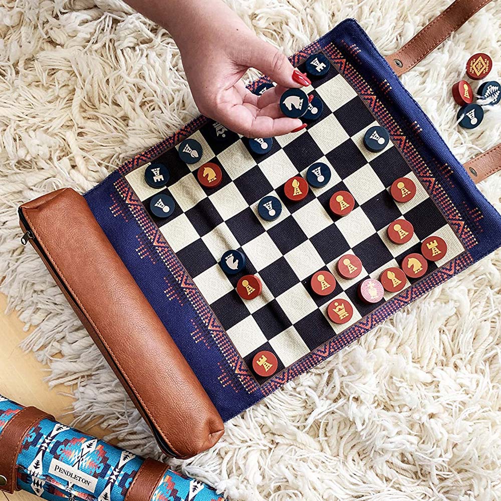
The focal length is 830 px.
Looking at this photo, what's the depth of the leather zipper pouch at (121, 322)? No need to be exact. Tell me briefly.
About 79 cm from the camera.

From this photo, how wide is the leather zipper pouch at (121, 322)? No need to be exact. Tell me briefly.
Something like 6 cm.

bigger one? the leather zipper pouch at (121, 322) vs the pendleton label at (72, 475)
Tell me briefly.
The leather zipper pouch, at its longest.

What's the camera's distance to the pendleton label at (72, 475)? No need to be exact. Tell me briefly.
The camera is 79 cm from the pendleton label at (72, 475).

